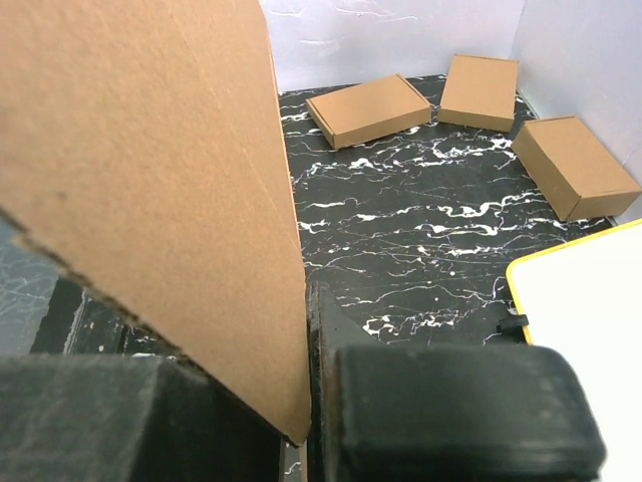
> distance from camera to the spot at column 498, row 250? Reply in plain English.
Around 22.1 inches.
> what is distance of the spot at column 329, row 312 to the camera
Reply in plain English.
Roughly 4.1 inches.
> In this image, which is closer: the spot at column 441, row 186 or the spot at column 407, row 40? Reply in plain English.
The spot at column 441, row 186, it seems.
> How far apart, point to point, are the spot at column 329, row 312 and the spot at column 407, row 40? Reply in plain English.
They're about 33.9 inches apart.
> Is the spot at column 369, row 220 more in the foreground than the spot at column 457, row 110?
yes
